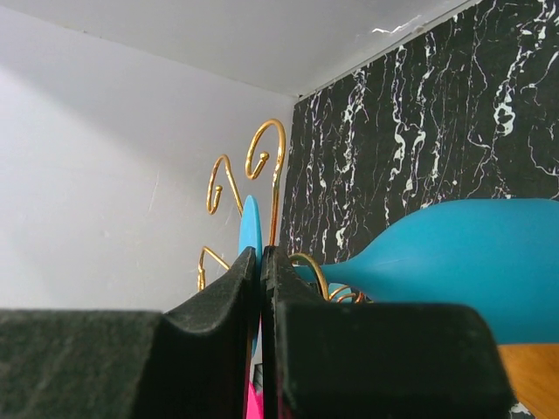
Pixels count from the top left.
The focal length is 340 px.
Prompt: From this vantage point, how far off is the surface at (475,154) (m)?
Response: 0.447 m

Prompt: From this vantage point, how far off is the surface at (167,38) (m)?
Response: 0.727 m

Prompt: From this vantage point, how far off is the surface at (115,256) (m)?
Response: 0.762 m

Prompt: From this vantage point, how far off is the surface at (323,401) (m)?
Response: 0.028 m

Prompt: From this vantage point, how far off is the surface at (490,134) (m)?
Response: 0.432 m

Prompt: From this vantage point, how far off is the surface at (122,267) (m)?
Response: 0.769 m

